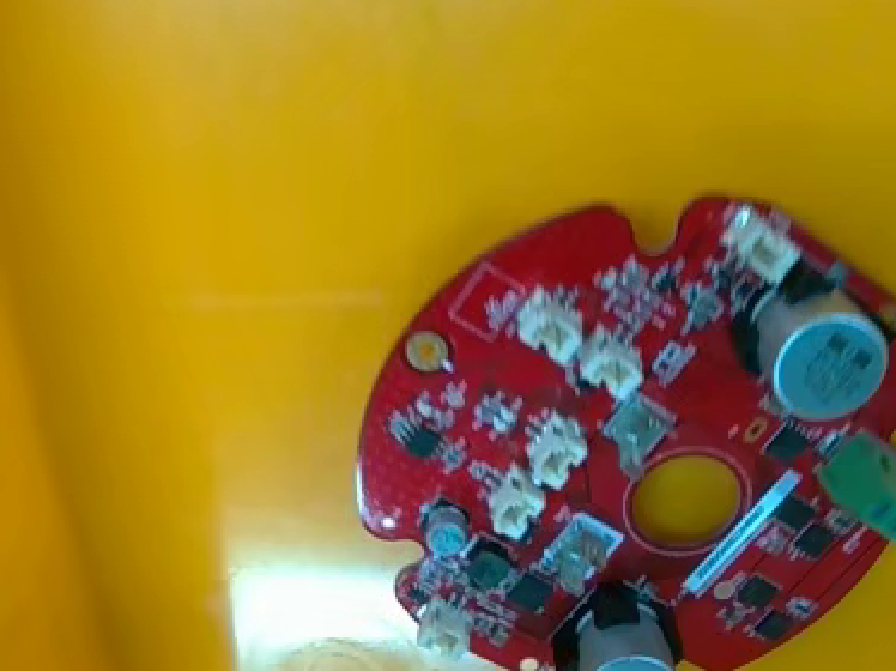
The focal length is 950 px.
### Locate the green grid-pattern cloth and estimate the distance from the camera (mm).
No green grid-pattern cloth in this image

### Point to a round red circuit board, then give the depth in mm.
(660,451), 151 mm

